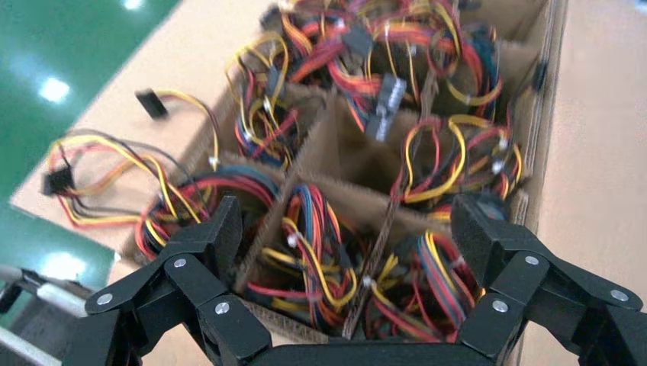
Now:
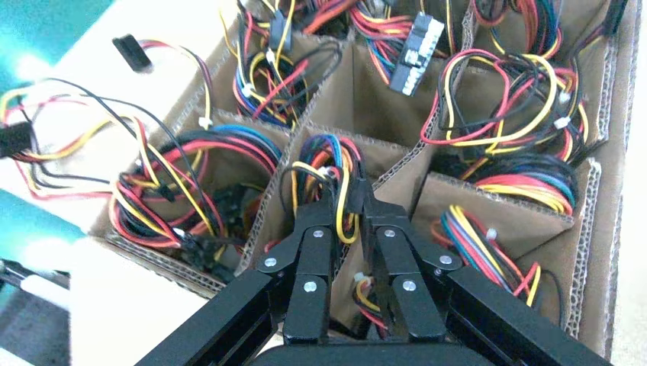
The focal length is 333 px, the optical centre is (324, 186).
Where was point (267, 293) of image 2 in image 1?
on the gripper
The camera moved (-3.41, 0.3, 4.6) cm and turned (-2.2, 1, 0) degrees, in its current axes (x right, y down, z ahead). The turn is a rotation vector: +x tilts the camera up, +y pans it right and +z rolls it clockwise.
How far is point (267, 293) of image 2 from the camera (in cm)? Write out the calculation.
Match in image 1: it moves with the camera, so can't triangulate
Estimated depth ≈ 9.8 cm
